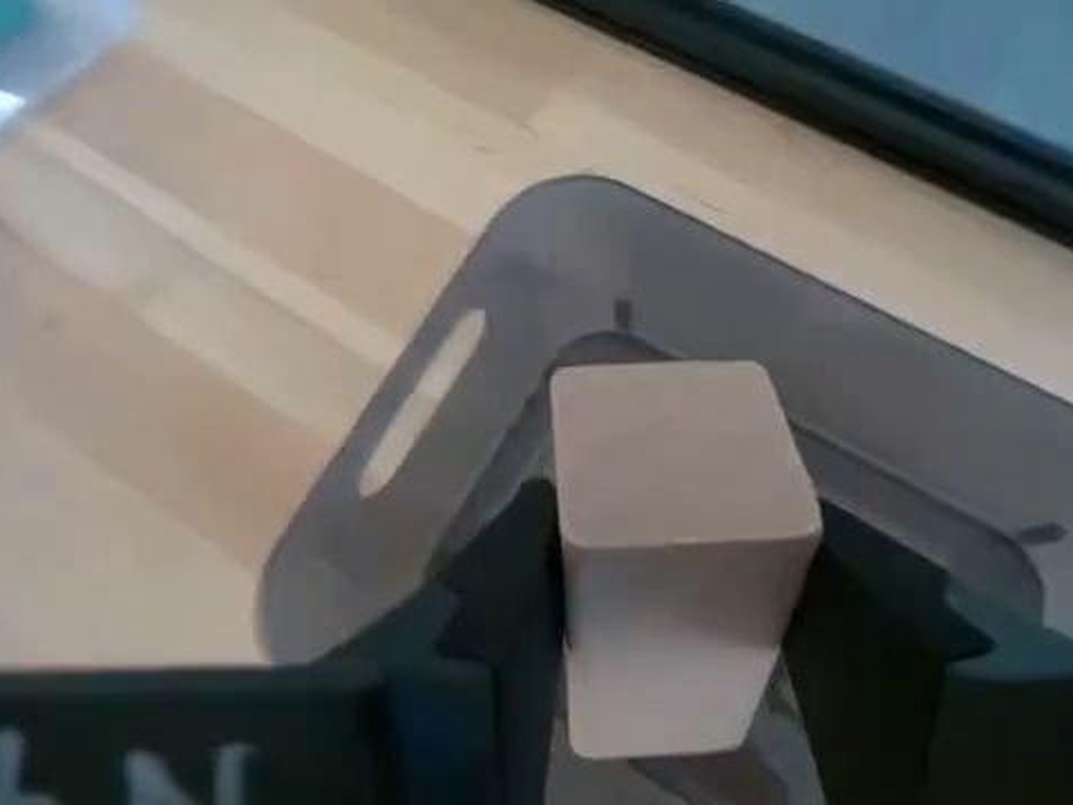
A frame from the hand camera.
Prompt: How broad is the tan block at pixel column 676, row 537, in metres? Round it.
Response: That'd be about 0.03 m.

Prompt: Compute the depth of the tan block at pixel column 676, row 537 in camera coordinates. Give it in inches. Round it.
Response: I'd say 3 in.

